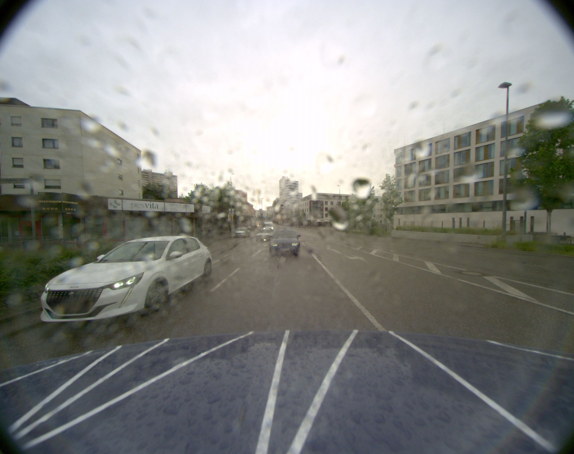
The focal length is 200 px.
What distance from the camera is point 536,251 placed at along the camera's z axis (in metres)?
10.3

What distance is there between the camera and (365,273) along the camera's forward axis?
7.02 m

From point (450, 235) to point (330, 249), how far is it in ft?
32.6

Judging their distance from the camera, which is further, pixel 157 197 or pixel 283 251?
pixel 157 197

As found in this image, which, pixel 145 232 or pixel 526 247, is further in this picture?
pixel 145 232

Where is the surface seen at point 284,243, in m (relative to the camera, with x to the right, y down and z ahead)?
(-0.19, 0.78, 10.71)

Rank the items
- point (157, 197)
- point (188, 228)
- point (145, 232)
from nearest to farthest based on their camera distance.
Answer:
point (145, 232) → point (188, 228) → point (157, 197)

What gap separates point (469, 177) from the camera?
39.2 meters

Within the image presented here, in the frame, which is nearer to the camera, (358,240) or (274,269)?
(274,269)

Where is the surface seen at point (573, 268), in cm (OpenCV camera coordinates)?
(1024, 140, 724)

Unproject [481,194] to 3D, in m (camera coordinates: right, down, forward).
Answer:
(36.41, -6.62, 37.98)

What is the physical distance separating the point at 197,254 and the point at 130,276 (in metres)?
2.27

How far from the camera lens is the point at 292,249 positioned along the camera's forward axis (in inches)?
419

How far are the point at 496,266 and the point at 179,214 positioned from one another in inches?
853

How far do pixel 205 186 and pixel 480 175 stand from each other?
54.5 m

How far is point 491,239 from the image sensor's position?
43.2 ft

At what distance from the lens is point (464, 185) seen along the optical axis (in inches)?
1575

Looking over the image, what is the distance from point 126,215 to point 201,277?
50.4ft

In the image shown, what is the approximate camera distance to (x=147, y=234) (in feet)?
58.8

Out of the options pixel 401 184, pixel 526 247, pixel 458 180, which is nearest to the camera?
pixel 526 247

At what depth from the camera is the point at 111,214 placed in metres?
15.8

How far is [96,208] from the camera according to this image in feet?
46.9

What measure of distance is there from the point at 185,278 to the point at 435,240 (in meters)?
19.2
